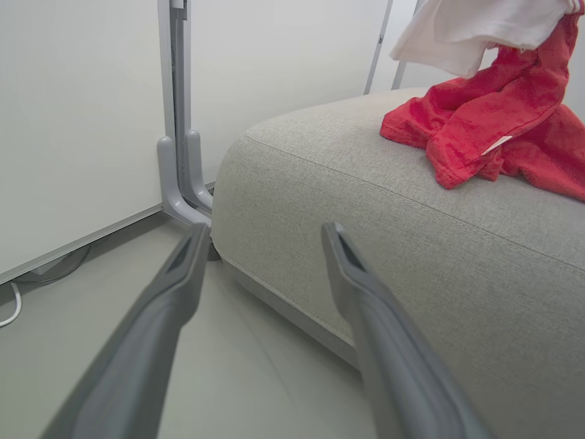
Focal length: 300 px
In terms of distance to the camera, between the seat seen at column 433, row 255 and the grey post seen at column 176, row 170 the larger belongs to the grey post.
From the lens, the pale partition panel seen at column 5, row 121 is about 390mm away.
Measured from the camera, the point at column 38, row 361 is 441mm away.
As far as I can tell, the point at column 301, row 97 is 1043mm from the camera.
